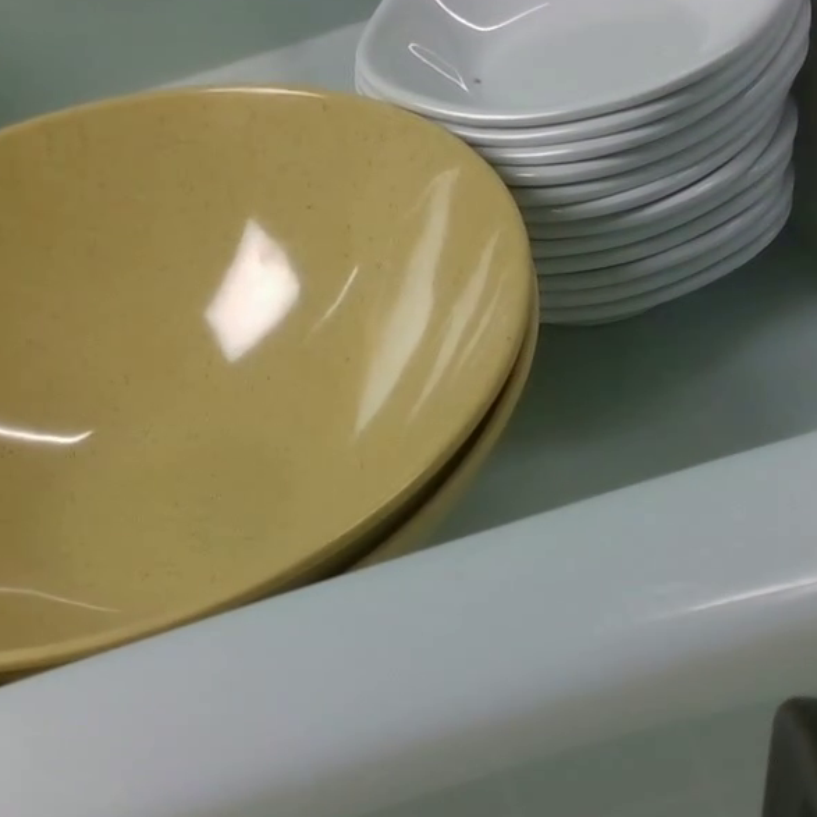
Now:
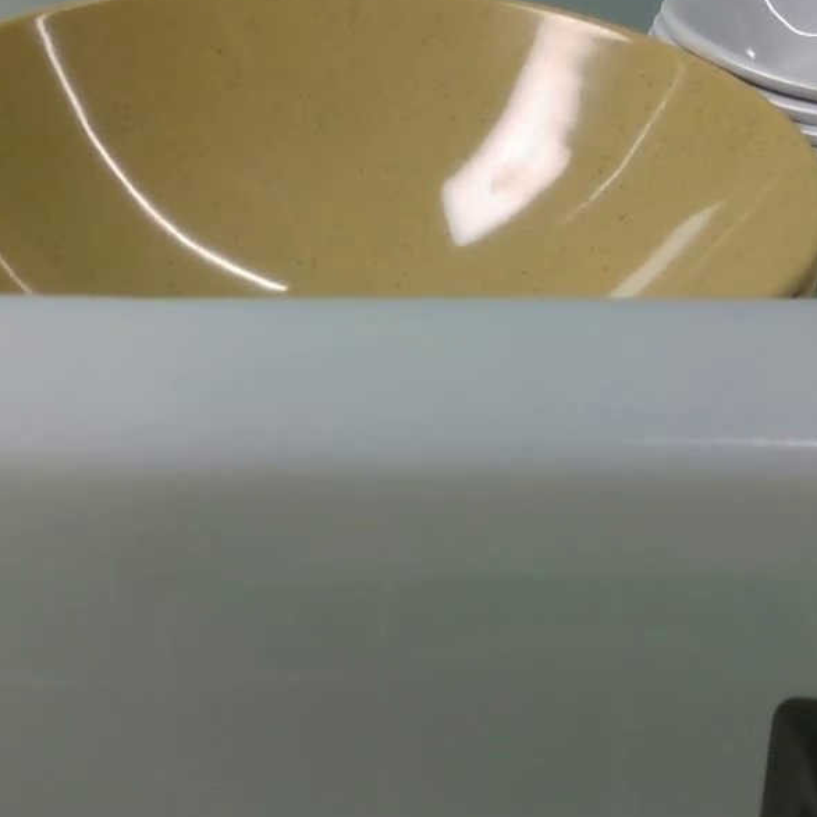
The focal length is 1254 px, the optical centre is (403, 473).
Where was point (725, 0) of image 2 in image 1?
[412, 22]
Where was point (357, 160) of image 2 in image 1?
[131, 275]
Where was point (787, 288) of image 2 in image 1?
[510, 367]
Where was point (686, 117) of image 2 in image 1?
[405, 169]
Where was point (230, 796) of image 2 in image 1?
out of view
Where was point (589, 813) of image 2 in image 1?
out of view
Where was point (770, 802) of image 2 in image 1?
on the gripper
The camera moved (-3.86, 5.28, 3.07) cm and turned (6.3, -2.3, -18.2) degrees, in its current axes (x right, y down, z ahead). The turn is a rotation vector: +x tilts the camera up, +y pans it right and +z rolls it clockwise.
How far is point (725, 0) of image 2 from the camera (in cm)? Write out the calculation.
Same point in image 1: (412, 22)
Lens distortion: small
Without the rotation = (412, 22) rotated by (-6.3, 2.3, 18.2) degrees = (576, 201)
Shift in y = 201 − 0 = 201 px
Pixels from centre = 201 − 473 = -272 px
Depth = (focal length × move down − pixels from centre × move ahead) / shift = (1254 × 5.28 − (-272) × 3.07) / 201 = (6621.12 − (-835.04)) / 201 = 7456.16 / 201 = 37.1 cm
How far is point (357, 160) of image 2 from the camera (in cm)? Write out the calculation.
Same point in image 1: (131, 275)
Lens distortion: small
Without the rotation = (131, 275) rotated by (-6.3, 2.3, 18.2) degrees = (238, 348)
Shift in y = 348 − 160 = 188 px
Pixels from centre = 348 − 473 = -125 px
Depth = (focal length × move down − pixels from centre × move ahead) / shift = (1254 × 5.28 − (-125) × 3.07) / 188 = (6621.12 − (-383.75)) / 188 = 7004.87 / 188 = 37.3 cm
